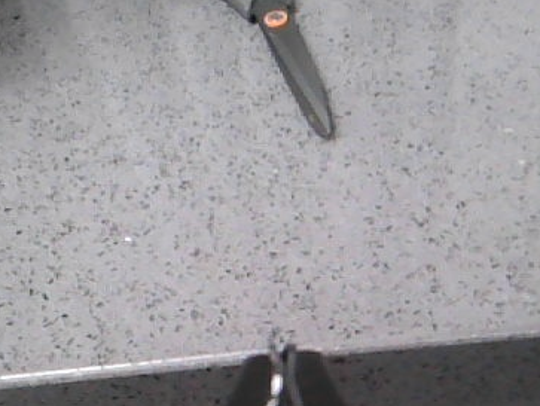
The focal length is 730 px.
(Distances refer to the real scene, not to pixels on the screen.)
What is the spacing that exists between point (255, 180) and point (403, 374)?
0.092 metres

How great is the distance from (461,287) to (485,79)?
11.1cm

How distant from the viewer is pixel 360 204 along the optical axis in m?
0.260

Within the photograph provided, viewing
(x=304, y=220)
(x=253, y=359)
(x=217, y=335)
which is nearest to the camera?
(x=253, y=359)

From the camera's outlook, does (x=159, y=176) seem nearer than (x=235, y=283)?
No

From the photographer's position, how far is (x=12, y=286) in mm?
252

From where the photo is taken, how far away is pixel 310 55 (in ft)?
1.051

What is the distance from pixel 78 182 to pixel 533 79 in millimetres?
188

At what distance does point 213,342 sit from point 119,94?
144 mm

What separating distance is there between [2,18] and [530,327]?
0.305m

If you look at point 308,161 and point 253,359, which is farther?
point 308,161

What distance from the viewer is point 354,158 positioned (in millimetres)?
277

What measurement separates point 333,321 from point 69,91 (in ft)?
0.577

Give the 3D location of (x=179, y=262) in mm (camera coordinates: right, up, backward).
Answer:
(-31, -20, -250)

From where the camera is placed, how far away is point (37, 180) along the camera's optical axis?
28.9 centimetres

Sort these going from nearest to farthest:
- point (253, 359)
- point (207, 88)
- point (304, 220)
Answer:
point (253, 359)
point (304, 220)
point (207, 88)

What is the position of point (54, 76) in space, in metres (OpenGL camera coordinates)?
(-0.100, 0.058, -0.340)

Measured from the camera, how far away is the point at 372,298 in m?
0.230

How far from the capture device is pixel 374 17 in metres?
0.346

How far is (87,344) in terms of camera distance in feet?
0.755

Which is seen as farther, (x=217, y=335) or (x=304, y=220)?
(x=304, y=220)

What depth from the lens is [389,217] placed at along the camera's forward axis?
0.254 m

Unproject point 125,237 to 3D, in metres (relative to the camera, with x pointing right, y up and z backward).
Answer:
(-0.052, -0.012, -0.262)
